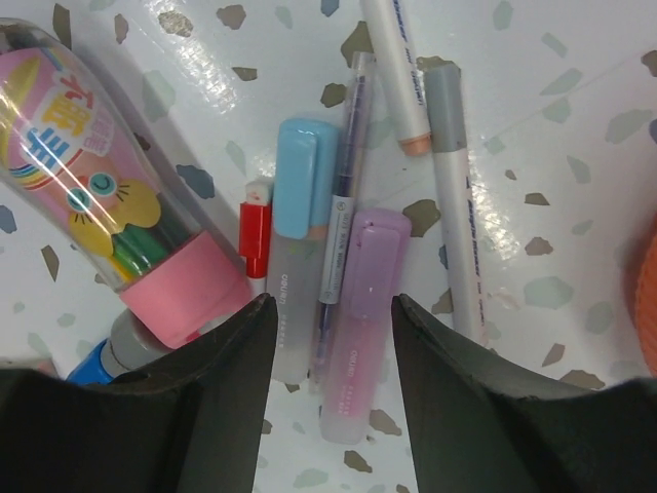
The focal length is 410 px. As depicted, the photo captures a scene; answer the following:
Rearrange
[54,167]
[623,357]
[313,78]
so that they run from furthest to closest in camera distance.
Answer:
[623,357]
[313,78]
[54,167]

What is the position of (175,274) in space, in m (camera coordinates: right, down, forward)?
(-0.060, 0.008, 0.149)

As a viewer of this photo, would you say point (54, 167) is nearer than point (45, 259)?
Yes

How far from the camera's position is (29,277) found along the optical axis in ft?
0.661

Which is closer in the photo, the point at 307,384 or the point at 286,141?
the point at 286,141

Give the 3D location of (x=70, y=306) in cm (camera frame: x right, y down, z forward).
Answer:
(-13.6, 2.8, 20.5)

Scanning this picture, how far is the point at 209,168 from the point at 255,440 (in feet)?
0.369

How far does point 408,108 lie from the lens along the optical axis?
15.4 centimetres

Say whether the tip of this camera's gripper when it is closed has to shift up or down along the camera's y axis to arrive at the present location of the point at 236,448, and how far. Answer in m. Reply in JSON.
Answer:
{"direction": "down", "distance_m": 0.027}

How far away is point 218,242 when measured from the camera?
18.4cm

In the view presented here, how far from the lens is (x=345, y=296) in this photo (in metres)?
0.178

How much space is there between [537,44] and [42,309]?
25.7 centimetres

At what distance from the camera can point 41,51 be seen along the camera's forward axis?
136 millimetres

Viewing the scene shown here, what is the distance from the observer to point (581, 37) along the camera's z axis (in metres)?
0.143

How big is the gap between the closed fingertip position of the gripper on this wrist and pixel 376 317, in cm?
3.7

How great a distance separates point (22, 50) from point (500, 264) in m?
0.193

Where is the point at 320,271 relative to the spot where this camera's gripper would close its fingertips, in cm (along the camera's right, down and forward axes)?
(-0.6, -1.0, 2.9)

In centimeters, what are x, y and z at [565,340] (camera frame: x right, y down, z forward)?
(10.4, 4.0, 18.3)

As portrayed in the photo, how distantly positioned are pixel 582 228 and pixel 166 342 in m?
0.176

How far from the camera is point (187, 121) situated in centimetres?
16.8

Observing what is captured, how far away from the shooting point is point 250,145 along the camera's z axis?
6.63 inches

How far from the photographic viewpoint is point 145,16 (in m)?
0.156

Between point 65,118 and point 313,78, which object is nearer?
point 65,118

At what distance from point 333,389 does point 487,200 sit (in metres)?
0.111

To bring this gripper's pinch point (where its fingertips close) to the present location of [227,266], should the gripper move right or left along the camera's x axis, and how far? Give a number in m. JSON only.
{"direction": "left", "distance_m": 0.043}

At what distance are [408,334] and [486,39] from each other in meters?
0.112

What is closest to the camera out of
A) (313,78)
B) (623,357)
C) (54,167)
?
(54,167)
